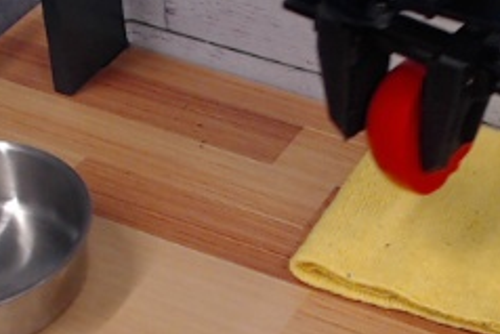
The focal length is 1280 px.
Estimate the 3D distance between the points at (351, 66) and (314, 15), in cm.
2.3
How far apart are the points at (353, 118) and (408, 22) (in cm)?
4.7
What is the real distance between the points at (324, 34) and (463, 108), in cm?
5.6
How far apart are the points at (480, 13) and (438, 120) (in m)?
0.042
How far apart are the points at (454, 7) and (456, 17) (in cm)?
0.4
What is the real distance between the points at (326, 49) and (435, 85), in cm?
4.4
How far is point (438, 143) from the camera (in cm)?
44.3
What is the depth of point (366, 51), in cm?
45.9
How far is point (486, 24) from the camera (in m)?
0.406
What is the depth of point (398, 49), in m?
0.438
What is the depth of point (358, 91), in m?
0.461
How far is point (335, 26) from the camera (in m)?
0.434
